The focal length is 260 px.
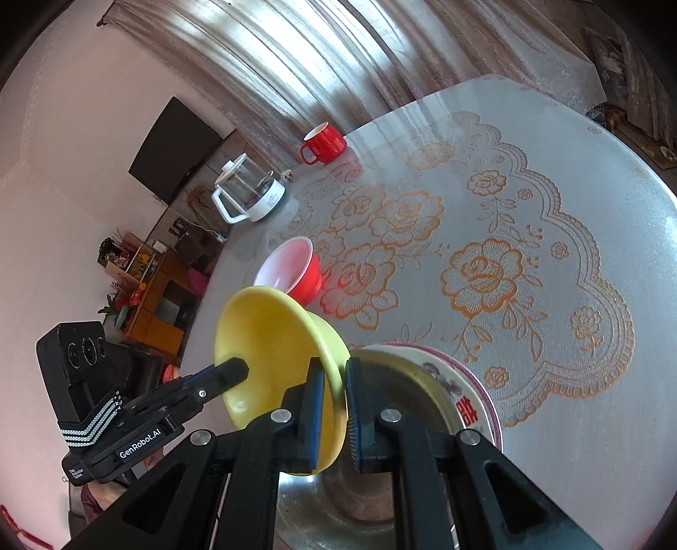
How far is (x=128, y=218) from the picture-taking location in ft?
7.20

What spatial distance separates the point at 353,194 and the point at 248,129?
159.4 centimetres

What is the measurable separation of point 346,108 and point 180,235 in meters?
2.11

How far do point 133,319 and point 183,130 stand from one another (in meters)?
1.85

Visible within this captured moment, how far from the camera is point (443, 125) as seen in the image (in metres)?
0.40

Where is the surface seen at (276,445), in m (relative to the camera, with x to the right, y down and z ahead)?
(-0.016, 0.045, 0.067)

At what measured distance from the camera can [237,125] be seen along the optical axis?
1.48m

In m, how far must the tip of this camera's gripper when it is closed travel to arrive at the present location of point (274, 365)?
0.06

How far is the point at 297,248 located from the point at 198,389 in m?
0.26

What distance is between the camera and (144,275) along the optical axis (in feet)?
8.11

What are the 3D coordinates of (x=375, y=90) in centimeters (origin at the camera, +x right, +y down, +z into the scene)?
(27.3, -128.5, 124.6)

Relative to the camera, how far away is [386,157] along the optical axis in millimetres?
447

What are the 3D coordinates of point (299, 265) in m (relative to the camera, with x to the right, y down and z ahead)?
(-0.049, -0.045, 0.386)

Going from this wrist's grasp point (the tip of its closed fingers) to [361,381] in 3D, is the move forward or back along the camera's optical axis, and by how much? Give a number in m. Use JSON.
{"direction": "back", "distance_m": 0.030}

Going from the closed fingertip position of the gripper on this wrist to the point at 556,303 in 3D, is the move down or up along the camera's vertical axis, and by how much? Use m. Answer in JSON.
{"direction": "up", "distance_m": 0.029}

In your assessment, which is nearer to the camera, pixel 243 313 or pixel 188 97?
pixel 243 313

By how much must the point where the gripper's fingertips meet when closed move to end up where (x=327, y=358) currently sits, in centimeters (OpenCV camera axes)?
(-0.3, -1.0, -2.1)

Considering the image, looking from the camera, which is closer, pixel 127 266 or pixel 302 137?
pixel 302 137

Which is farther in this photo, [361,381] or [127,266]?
[127,266]

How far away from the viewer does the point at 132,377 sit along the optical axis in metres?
1.97

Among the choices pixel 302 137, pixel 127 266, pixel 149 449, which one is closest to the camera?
pixel 149 449

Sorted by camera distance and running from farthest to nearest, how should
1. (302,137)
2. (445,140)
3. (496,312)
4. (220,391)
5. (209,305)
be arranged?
(302,137) > (209,305) > (445,140) > (496,312) > (220,391)

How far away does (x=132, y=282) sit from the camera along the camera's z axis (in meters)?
2.35

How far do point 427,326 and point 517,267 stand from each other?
0.350 ft

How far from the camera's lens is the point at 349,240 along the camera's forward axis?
14.93 inches

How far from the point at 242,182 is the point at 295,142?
4.188ft

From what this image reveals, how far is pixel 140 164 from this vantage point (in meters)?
1.66
